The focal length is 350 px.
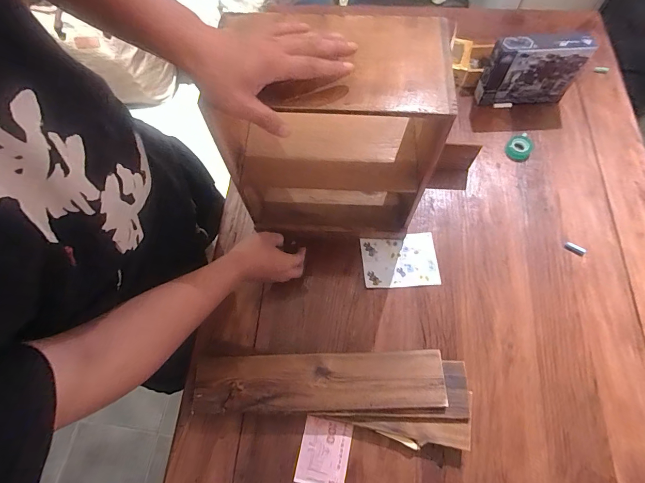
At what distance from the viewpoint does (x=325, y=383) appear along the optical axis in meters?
0.558

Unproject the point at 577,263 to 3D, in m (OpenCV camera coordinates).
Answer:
(0.482, 0.041, 0.659)

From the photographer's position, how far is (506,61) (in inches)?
28.20

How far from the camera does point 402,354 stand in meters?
0.567

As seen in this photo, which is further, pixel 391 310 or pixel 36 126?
pixel 391 310

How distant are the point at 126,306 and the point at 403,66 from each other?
1.440 ft

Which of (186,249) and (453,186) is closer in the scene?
(186,249)

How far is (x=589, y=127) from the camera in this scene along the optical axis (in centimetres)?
78.2

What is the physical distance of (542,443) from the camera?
55.5 centimetres

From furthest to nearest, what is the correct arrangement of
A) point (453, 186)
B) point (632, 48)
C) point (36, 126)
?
point (632, 48) > point (453, 186) > point (36, 126)

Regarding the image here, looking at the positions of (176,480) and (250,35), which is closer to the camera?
(250,35)

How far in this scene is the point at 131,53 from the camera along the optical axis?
1.674m

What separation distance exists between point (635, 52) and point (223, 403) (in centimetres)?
175.5

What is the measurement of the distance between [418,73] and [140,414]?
146.1 cm

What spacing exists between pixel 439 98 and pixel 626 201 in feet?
1.867

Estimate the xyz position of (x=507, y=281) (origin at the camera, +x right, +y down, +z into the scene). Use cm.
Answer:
(34.6, 7.5, 65.6)

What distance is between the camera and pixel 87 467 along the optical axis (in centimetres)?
127.6

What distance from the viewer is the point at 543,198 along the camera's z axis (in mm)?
719

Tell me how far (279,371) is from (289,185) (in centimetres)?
30.1

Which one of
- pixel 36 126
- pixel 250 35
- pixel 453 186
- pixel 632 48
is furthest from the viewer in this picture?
pixel 632 48

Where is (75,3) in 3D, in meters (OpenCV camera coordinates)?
(-0.240, -0.232, 0.348)

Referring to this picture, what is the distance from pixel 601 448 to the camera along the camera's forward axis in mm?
549

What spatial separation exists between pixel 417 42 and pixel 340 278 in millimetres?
411
